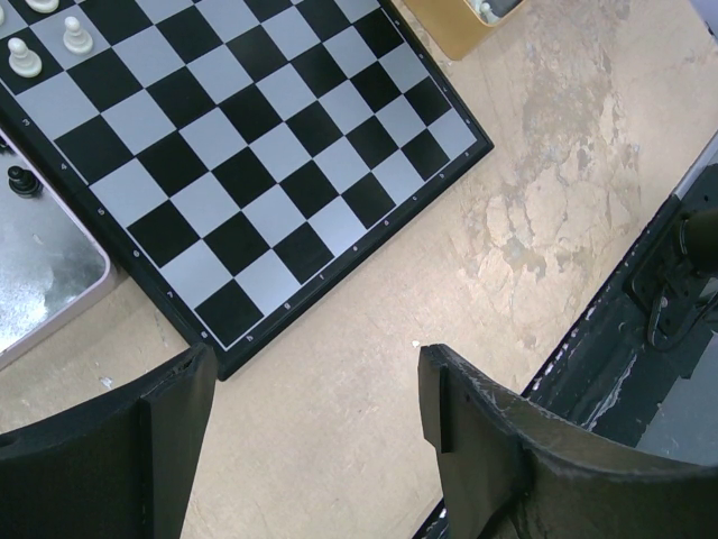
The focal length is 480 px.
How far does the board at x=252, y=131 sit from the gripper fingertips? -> Around 22.0 cm, I'd say.
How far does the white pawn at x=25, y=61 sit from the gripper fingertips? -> Around 26.1 cm, I'd say.
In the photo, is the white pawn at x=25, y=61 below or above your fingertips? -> In the photo, the white pawn at x=25, y=61 is above the fingertips.
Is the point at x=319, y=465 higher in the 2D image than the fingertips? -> No.
